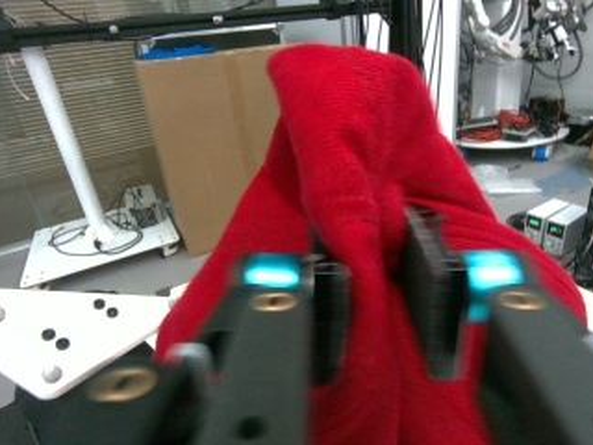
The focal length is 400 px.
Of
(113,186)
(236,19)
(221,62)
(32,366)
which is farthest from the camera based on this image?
(113,186)

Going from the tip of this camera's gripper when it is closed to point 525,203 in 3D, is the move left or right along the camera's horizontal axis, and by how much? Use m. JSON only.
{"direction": "right", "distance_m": 1.189}

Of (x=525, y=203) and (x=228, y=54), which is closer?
(x=228, y=54)

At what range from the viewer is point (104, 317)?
6.35 inches

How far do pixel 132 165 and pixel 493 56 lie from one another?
2276 mm

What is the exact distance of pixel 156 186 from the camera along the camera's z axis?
2.262m

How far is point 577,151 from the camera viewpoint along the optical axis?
8.460 ft

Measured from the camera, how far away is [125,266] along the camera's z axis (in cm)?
187.5

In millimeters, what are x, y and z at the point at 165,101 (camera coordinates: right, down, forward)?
(-514, -483, 1644)

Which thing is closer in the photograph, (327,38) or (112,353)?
(112,353)

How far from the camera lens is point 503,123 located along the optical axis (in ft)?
8.476

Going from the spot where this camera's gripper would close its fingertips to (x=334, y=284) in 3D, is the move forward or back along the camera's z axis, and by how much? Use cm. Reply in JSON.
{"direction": "back", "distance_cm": 2.9}

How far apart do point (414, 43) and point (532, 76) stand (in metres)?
2.335

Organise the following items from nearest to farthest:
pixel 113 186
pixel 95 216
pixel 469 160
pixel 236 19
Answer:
pixel 236 19
pixel 95 216
pixel 113 186
pixel 469 160

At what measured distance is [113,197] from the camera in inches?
87.12

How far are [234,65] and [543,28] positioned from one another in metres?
2.070

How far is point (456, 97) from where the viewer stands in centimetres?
225.2

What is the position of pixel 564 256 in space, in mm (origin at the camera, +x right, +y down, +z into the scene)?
(1089, 140, 1544)

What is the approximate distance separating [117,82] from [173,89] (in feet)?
1.834

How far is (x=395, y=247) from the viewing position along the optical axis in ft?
0.331

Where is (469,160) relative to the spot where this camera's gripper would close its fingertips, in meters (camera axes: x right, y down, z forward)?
(1.167, -0.430, 2.545)

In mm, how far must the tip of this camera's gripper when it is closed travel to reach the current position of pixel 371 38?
1391

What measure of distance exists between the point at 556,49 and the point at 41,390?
121.61 inches

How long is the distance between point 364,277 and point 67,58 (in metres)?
2.246

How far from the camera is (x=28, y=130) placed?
201.5 centimetres

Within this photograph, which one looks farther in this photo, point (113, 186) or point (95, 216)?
point (113, 186)

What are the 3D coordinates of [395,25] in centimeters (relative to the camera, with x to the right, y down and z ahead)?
(31.6, -62.6, 125.0)
